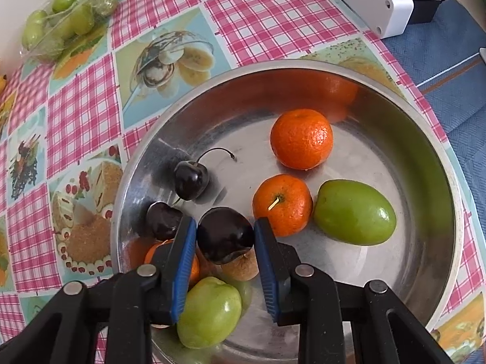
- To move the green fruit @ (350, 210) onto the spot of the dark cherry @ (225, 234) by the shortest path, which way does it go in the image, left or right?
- left
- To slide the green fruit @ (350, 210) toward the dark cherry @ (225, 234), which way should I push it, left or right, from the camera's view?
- left
